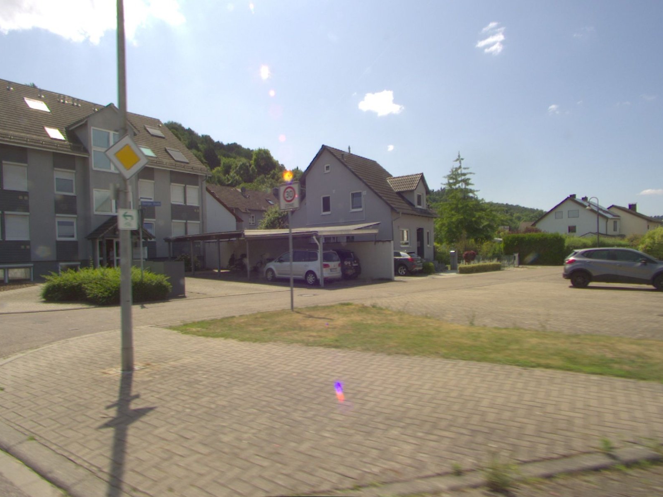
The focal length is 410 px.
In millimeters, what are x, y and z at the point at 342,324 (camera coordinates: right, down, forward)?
(206, 1378, 7700)

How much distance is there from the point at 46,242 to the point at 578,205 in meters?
81.7

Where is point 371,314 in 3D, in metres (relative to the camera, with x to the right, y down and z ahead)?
(0.89, 1.41, 9.01)

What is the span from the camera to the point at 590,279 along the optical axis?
54.8 ft

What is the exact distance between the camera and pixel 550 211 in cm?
7938

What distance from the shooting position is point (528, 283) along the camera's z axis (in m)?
19.8

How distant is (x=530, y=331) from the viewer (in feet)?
25.8

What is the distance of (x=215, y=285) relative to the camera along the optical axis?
1861cm

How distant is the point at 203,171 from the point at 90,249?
33.7ft

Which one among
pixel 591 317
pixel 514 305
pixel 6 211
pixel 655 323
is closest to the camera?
pixel 655 323

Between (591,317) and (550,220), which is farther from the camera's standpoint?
(550,220)

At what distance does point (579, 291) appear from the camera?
51.4 feet

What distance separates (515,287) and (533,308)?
20.3ft

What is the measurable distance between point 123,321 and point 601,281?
17.0 meters

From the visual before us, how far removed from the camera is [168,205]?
29.1 m

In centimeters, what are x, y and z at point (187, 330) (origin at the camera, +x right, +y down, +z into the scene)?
(-285, 156, 787)

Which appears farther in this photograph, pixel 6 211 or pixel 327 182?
pixel 327 182

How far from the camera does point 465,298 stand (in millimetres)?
13357

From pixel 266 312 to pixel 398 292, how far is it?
7.51 meters

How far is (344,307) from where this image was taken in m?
11.2

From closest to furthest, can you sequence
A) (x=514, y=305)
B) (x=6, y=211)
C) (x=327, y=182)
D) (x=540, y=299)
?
(x=514, y=305), (x=540, y=299), (x=6, y=211), (x=327, y=182)

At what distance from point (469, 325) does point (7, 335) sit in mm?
9185

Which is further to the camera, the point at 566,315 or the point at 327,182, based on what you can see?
the point at 327,182
